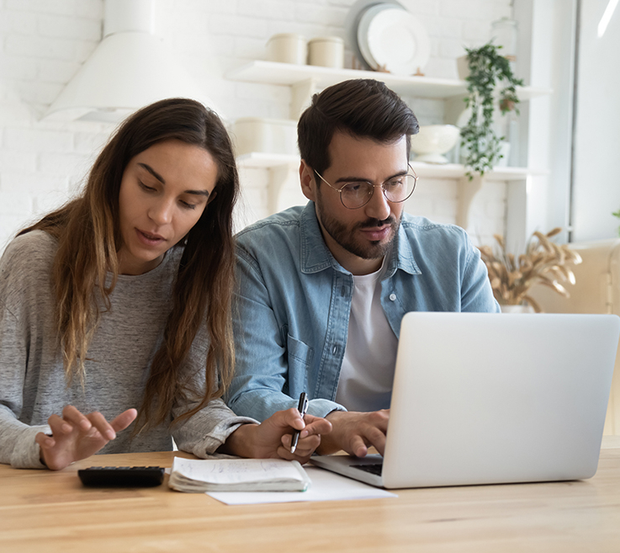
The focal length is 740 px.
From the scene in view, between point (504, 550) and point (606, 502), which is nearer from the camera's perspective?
point (504, 550)

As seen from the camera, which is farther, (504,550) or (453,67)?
(453,67)

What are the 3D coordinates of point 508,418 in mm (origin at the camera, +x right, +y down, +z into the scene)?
(262, 188, 976)

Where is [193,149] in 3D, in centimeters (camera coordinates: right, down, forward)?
(-21, -23, 133)

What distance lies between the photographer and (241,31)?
307 cm

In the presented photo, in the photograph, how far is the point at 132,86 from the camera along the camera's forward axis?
2.46 meters

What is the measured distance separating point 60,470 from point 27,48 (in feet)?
7.32

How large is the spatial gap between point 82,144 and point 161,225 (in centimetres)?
178

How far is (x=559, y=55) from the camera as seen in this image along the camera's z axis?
136 inches

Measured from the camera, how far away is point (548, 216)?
11.5 ft

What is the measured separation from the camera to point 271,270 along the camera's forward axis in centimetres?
155

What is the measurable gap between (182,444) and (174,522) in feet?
1.53

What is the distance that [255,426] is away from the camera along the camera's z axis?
3.73 ft

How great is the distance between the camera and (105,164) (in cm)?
134

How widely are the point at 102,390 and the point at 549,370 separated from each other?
2.59 ft

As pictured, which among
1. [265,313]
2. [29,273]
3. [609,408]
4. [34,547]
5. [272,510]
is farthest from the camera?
[609,408]

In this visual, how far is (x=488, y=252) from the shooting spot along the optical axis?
308 centimetres

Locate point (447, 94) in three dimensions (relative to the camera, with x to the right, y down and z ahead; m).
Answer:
(0.62, -0.82, 3.32)

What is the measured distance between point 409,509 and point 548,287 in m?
2.53

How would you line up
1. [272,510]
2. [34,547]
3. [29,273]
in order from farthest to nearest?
[29,273] > [272,510] > [34,547]

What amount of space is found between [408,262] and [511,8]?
7.75 ft

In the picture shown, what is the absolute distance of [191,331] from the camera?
53.7 inches

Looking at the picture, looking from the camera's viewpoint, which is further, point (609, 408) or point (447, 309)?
point (609, 408)
